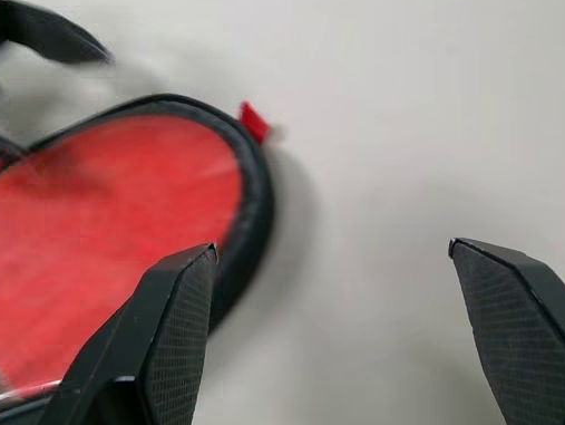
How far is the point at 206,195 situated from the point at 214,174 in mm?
13

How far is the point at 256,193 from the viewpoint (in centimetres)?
19.9

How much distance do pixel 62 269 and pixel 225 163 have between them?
0.09 m

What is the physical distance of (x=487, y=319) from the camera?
0.279ft

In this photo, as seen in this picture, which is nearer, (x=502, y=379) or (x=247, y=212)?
(x=502, y=379)

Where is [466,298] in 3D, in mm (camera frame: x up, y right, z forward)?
(-20, 42, 98)

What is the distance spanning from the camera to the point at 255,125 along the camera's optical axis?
24.8 centimetres

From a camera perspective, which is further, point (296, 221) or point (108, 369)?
point (296, 221)

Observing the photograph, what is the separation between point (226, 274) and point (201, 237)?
0.088 feet

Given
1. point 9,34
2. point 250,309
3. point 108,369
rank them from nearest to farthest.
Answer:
point 108,369 → point 250,309 → point 9,34

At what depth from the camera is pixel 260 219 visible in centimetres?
19.3

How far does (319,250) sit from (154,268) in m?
0.12

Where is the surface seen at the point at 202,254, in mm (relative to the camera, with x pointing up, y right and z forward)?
(-9, -17, 93)

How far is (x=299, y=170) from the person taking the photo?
0.748 ft

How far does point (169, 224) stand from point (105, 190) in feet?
0.17

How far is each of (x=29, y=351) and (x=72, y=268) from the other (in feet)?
0.13

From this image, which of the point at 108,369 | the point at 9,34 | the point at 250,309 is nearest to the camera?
the point at 108,369

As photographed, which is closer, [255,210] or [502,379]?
[502,379]

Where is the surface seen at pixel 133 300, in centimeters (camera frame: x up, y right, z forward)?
(-1.5, -2.5, 7.2)

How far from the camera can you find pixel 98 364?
0.06 meters

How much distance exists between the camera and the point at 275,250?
196 millimetres

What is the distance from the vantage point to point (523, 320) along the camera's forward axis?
7.2cm

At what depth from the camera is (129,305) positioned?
0.07m
